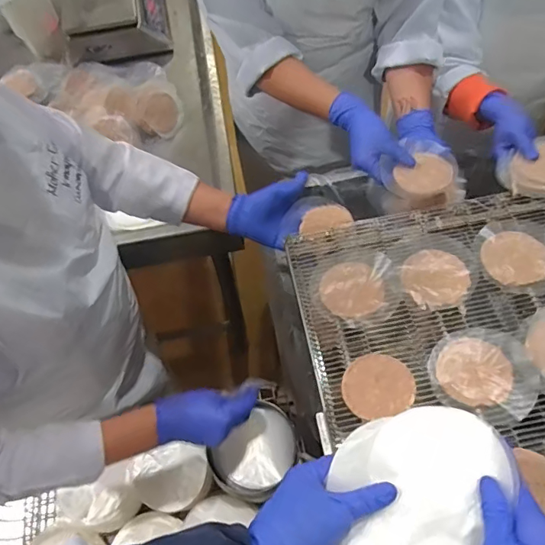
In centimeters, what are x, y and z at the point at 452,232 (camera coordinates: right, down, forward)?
(26.1, -5.8, 70.9)

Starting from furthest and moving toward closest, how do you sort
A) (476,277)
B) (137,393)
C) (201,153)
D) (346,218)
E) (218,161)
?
(201,153), (218,161), (137,393), (346,218), (476,277)

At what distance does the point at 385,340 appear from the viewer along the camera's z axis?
63.1 cm

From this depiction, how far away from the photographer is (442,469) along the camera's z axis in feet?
1.373

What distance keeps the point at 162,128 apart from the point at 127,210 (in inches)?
17.00

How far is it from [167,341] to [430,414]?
1293 millimetres

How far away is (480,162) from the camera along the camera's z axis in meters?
1.061

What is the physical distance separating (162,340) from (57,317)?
40.91 inches

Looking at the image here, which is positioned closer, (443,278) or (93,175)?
(443,278)

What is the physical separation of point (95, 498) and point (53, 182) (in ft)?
1.693

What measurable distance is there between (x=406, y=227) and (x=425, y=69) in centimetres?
34.9

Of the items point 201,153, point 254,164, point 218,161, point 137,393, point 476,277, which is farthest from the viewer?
point 254,164

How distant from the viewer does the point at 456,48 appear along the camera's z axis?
90.1 cm

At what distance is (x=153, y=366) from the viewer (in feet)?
3.487

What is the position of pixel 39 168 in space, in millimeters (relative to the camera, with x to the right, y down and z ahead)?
(-287, -128, 603)

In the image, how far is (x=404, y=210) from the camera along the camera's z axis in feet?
2.510

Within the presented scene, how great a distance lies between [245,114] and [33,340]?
74.0 centimetres

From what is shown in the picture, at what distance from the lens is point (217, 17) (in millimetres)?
806

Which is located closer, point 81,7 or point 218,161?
point 218,161

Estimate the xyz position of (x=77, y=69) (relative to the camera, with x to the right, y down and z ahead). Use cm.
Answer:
(-51.4, -53.4, 128.9)

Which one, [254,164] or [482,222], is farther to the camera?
[254,164]

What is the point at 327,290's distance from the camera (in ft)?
2.190

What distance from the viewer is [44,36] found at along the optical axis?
4.432ft
